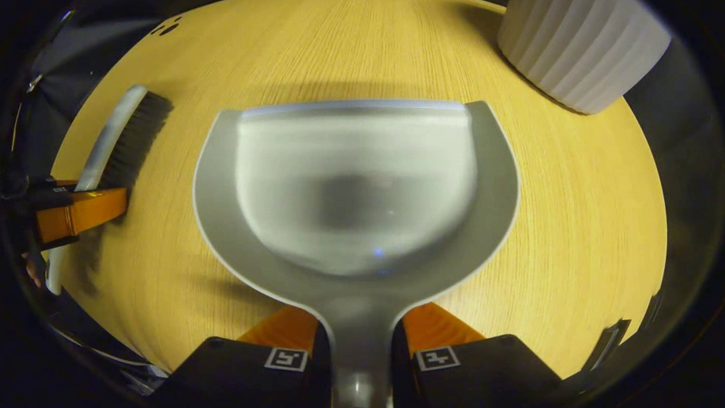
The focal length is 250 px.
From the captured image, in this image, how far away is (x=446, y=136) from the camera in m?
0.157

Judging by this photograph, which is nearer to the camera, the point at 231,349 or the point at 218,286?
the point at 231,349

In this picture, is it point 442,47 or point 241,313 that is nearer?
point 241,313

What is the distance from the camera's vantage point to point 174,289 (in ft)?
0.485

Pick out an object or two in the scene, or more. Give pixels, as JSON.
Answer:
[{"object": "garbage bin", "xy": [579, 39]}]

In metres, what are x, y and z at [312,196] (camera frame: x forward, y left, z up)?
(0.154, 0.032, 0.005)

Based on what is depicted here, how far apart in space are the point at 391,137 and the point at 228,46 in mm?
274

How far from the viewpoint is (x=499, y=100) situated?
0.191 metres

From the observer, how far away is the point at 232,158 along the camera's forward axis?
0.498 feet

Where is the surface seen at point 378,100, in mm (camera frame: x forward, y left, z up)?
(155, -12, 81)

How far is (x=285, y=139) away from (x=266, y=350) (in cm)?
14.6

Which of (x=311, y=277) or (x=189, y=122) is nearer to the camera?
(x=311, y=277)

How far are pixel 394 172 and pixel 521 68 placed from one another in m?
0.216

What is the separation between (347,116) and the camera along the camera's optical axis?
159 mm

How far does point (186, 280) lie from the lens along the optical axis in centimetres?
15.0

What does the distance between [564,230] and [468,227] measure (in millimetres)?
114

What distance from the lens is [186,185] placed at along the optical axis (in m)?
0.171

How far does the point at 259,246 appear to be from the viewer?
139mm
